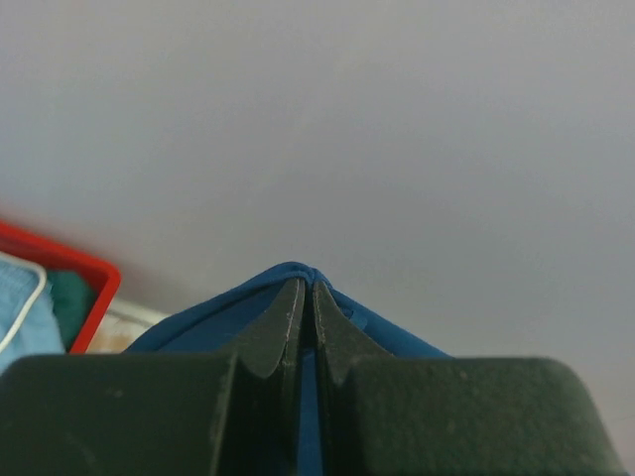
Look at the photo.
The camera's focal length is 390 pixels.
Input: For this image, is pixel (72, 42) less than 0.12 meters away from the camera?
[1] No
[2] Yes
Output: [1]
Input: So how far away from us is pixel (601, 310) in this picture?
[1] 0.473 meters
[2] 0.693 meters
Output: [1]
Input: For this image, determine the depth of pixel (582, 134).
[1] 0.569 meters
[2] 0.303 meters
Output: [2]
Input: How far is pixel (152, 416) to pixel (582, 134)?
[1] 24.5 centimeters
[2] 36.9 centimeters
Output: [2]
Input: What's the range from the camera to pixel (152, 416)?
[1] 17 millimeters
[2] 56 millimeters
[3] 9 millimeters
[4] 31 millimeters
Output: [4]
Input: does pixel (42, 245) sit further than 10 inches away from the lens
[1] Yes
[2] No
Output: [1]
